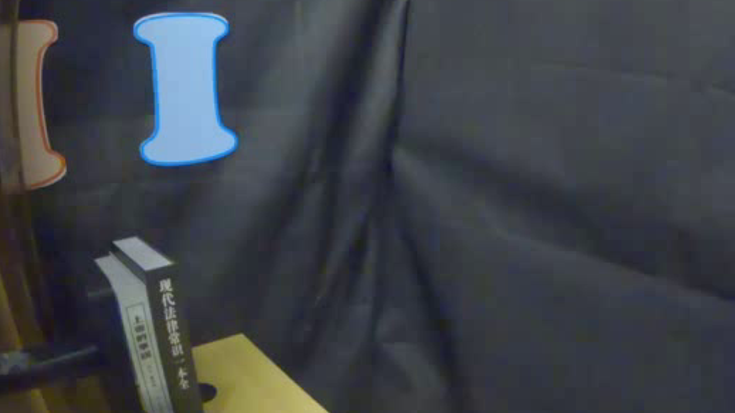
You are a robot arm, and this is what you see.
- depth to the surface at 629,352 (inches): 26.4
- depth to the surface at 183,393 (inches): 20.1
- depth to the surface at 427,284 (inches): 39.3
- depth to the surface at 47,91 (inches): 23.3
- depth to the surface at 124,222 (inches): 27.9
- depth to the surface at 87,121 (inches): 25.5
